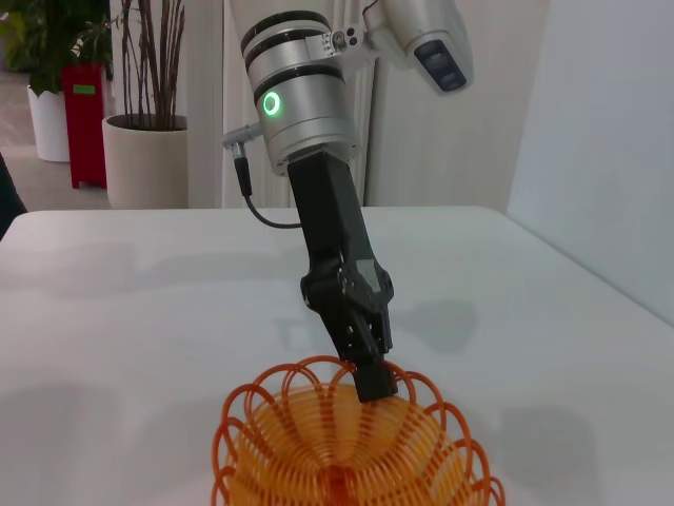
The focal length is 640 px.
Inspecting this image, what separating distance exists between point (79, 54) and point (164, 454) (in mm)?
3007

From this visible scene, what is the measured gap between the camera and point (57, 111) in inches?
128.98

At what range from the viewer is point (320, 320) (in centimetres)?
52.5

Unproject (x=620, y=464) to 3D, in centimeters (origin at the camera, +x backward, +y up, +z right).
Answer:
(-37.9, -12.4, 16.3)

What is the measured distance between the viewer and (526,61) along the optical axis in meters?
0.978

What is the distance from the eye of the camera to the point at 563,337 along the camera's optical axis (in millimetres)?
527

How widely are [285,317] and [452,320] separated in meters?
0.141

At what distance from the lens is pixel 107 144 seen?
233.0 centimetres

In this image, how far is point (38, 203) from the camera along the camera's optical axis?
9.247 ft

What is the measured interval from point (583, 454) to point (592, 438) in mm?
21

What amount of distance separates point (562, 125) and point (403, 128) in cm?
79.7

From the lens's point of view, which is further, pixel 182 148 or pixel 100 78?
pixel 100 78

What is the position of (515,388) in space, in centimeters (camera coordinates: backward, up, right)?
(-44.9, -9.4, 12.0)

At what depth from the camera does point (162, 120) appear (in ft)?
8.005

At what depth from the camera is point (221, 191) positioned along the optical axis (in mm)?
1796

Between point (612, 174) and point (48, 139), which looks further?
point (48, 139)

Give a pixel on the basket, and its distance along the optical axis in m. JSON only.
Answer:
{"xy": [348, 458], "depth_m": 0.345}

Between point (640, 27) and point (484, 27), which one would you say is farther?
point (484, 27)
